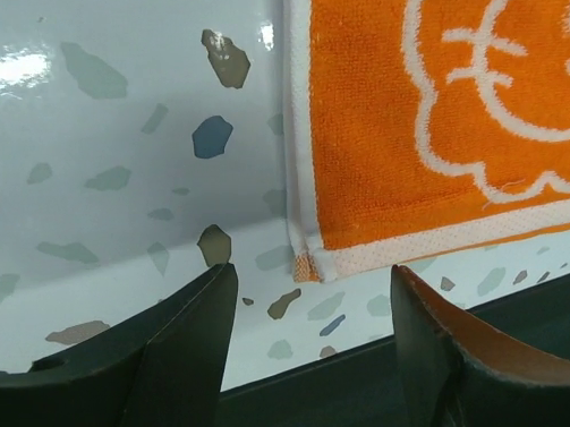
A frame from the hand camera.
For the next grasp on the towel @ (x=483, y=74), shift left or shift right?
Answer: right
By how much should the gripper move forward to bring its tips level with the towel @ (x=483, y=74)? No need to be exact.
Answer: 6 centimeters
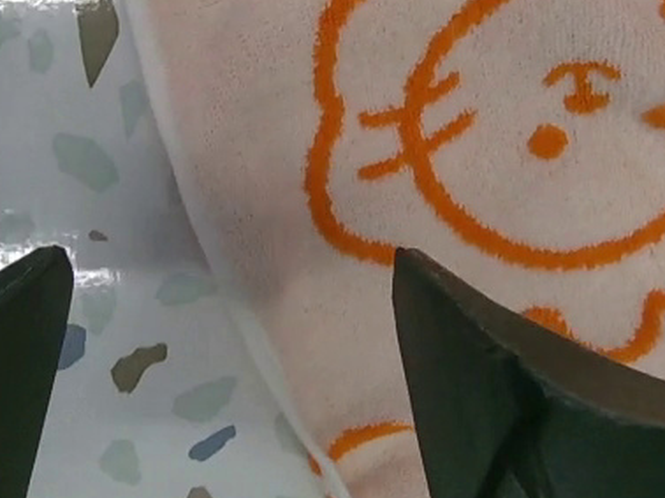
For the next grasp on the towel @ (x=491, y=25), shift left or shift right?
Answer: right
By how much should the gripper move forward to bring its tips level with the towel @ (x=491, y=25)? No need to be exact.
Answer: 7 centimeters
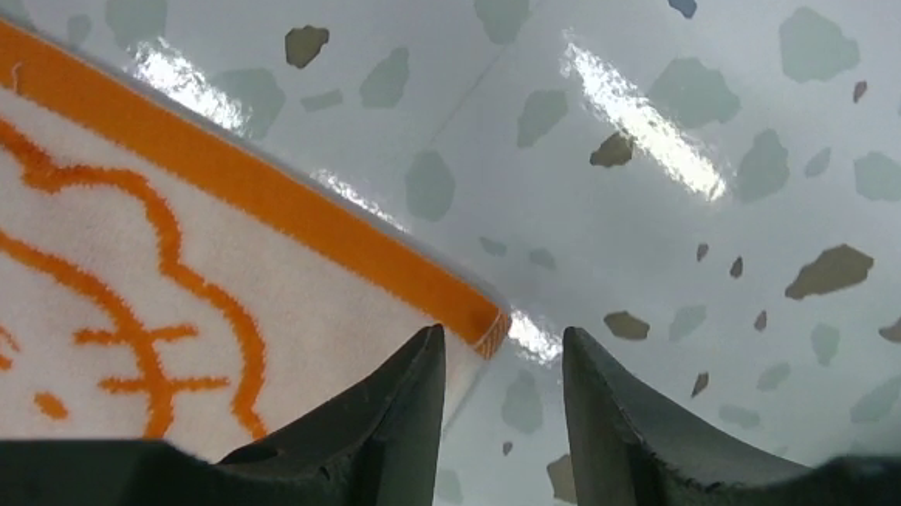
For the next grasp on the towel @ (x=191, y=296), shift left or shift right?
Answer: left
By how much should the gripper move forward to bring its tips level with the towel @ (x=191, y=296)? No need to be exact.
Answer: 2 centimeters
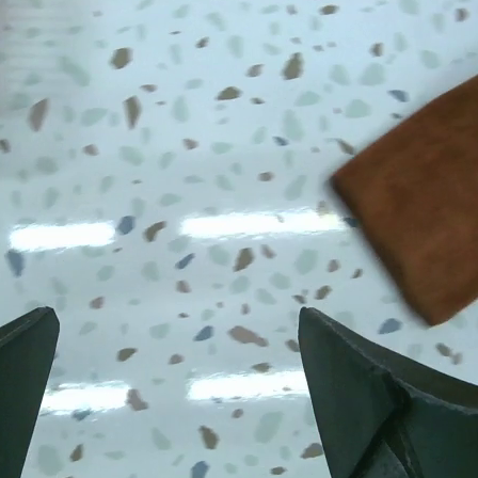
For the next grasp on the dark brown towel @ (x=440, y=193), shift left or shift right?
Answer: right
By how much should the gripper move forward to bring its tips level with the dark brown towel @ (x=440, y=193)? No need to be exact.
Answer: 16 centimeters
